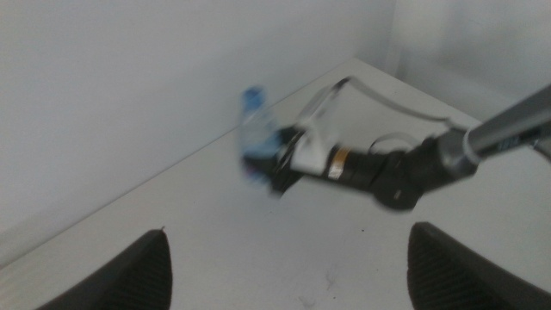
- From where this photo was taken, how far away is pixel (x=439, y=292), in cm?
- 9.9 centimetres
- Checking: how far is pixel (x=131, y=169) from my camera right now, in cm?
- 69.3 centimetres
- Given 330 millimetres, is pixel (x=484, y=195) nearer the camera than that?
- no
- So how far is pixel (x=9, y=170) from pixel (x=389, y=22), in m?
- 0.886 metres
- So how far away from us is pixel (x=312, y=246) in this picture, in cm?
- 62.8 centimetres
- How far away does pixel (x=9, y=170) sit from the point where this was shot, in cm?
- 53.8 centimetres
